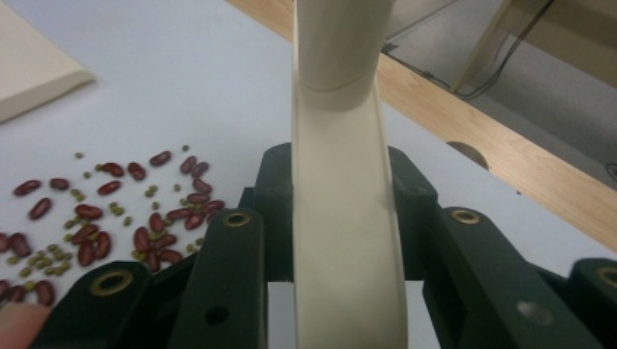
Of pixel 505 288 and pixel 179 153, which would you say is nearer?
pixel 505 288

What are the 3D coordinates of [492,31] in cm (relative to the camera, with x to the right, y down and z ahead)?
(71.3, -55.3, 121.2)

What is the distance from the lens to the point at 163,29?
1.068ft

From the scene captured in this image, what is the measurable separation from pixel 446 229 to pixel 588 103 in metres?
2.072

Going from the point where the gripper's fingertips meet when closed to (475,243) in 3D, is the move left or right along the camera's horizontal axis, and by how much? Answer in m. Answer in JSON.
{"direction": "right", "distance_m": 0.025}

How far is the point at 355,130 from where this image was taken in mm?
92

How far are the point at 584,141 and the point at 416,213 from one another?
5.910 ft

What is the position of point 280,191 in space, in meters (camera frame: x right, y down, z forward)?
(-0.007, 0.004, 0.081)

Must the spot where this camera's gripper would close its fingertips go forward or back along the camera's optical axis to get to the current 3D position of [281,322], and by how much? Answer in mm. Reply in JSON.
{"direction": "forward", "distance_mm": 66}

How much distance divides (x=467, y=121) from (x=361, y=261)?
0.311 meters

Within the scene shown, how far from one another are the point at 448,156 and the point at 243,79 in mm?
199

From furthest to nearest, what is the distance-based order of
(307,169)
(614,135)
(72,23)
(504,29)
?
(614,135) > (504,29) > (72,23) > (307,169)

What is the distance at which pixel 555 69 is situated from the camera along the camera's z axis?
1697 mm

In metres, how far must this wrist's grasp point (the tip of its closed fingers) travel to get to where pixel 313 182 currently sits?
0.028

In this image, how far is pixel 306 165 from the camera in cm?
8.8

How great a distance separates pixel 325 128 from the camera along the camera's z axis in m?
0.092

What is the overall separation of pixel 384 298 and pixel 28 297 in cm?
19.5

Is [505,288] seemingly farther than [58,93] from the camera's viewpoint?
No

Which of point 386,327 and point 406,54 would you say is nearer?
point 386,327

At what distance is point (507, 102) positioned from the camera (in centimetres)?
150.4

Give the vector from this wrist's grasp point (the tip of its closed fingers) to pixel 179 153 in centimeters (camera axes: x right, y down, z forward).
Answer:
(-10.5, -2.2, 12.5)

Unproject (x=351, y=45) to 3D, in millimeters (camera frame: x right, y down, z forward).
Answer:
(11, -32, 77)

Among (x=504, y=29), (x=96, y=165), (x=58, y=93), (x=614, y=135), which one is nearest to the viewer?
(x=96, y=165)

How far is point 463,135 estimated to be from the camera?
0.318 m

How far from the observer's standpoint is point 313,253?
77mm

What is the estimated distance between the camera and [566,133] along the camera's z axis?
1425 mm

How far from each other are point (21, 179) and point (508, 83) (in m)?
1.902
